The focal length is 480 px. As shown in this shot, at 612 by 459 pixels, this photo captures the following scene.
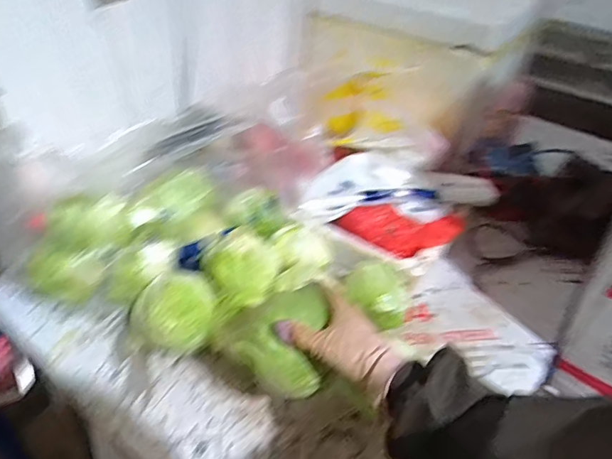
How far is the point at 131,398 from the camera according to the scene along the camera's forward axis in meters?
0.613

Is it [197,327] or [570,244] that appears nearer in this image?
[197,327]

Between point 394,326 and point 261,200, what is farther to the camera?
point 261,200

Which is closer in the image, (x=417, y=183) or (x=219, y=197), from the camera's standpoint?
(x=219, y=197)

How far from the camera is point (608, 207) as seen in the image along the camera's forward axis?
0.779 metres

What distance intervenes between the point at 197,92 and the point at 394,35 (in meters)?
0.394

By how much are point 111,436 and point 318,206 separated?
483 millimetres

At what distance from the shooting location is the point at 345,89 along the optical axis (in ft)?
2.936

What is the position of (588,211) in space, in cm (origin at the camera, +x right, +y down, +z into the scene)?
(45.1, -2.9, 79.4)

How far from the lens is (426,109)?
2.978ft

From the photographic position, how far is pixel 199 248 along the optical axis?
0.750m

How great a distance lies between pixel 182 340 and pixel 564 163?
28.51 inches

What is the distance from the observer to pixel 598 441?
0.323m

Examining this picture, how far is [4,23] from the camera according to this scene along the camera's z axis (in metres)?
0.678

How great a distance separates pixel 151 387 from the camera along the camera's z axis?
0.637 m

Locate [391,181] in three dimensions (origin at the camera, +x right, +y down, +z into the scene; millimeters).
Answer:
(158, -89, 901)

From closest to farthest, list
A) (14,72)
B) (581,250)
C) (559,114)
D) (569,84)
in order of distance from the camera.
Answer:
(14,72), (581,250), (569,84), (559,114)

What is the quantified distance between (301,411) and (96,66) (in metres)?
0.639

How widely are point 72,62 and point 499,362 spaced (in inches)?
32.18

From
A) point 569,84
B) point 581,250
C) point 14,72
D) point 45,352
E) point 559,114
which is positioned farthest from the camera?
point 559,114

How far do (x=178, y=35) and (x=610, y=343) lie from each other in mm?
863

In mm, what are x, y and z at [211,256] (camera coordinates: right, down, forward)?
(-147, 43, 731)

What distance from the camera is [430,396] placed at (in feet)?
1.386
